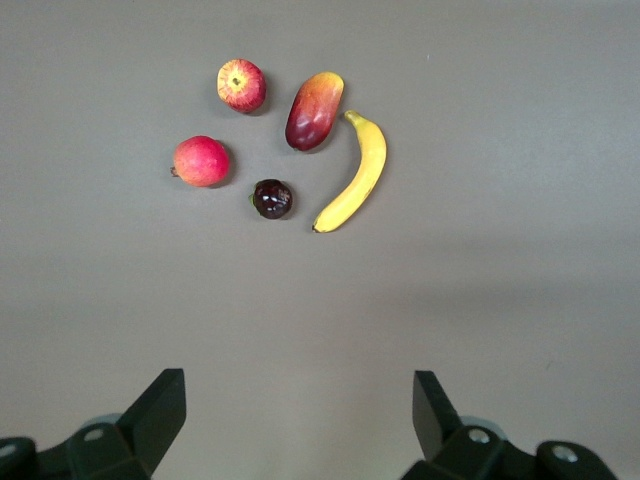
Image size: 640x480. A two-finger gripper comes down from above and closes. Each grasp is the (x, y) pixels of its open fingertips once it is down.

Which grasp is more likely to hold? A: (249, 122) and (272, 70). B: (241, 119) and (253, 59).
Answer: B

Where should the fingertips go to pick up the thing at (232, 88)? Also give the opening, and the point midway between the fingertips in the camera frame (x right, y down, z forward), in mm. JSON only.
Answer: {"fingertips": [[223, 110], [265, 66]], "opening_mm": 89, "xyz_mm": [-116, -229, 570]}

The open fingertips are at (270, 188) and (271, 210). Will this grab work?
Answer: No

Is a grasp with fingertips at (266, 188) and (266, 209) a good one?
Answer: No

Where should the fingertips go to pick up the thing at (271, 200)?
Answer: [[272, 173], [275, 224]]

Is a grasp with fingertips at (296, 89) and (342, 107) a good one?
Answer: Yes

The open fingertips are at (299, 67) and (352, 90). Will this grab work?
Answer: No

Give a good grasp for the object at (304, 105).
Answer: [[287, 104], [340, 122]]

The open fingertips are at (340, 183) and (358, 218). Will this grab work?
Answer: Yes

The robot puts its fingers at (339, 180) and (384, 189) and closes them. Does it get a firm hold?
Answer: Yes

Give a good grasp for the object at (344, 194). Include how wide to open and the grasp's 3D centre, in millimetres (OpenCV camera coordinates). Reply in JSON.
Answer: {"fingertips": [[346, 175], [381, 186]], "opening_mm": 58, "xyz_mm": [63, -98, 600]}

